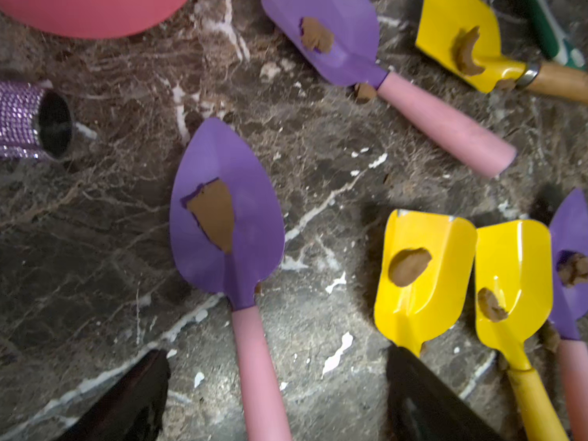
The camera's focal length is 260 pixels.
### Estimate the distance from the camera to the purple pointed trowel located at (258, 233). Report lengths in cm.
Depth: 17.5 centimetres.

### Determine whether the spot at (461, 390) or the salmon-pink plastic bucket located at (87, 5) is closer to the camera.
The salmon-pink plastic bucket located at (87, 5), it seems.

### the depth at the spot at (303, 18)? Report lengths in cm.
Close to 18.3 centimetres.

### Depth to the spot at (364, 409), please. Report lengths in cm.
It's 19.3 centimetres away.

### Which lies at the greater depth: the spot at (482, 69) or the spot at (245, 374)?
The spot at (482, 69), it's more distant.

